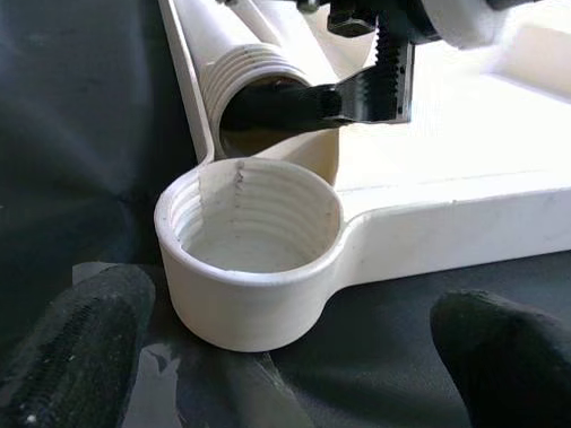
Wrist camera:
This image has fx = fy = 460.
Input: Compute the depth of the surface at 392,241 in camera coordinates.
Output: The surface at 392,241 lies at roughly 0.188 m from the camera.
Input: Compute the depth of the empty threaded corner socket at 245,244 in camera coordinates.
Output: The empty threaded corner socket at 245,244 lies at roughly 0.194 m from the camera.
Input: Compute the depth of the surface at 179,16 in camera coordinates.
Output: The surface at 179,16 lies at roughly 0.324 m from the camera.
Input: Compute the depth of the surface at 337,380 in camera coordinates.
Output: The surface at 337,380 lies at roughly 0.168 m from the camera.
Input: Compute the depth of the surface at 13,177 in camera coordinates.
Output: The surface at 13,177 lies at roughly 0.225 m from the camera.
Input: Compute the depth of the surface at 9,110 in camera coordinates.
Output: The surface at 9,110 lies at roughly 0.266 m from the camera.
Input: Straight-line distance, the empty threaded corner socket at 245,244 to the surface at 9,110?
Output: The segment joining the empty threaded corner socket at 245,244 and the surface at 9,110 has a length of 0.180 m.
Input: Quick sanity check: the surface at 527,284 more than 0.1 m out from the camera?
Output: Yes
